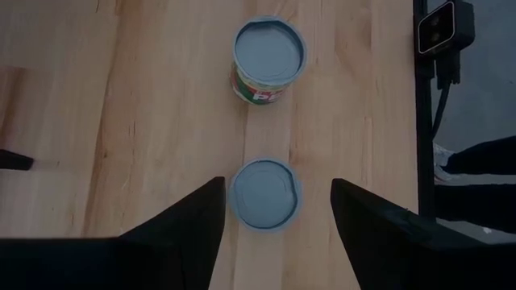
### Where does the can seen at (269,47) lie vertically with respect to the gripper's line of approach, according to the wrist camera? I need it in centimeters. Digits only. Use signs: + is up.
+6.0

### I need the approach-axis distance from the fingertips to the can seen at (269,47). I need it in centimeters. Digits only.
14.8

### what sideways move puts the gripper in line with the can seen at (269,47)? I need it in centimeters. Digits only. Positive means right.
-0.2

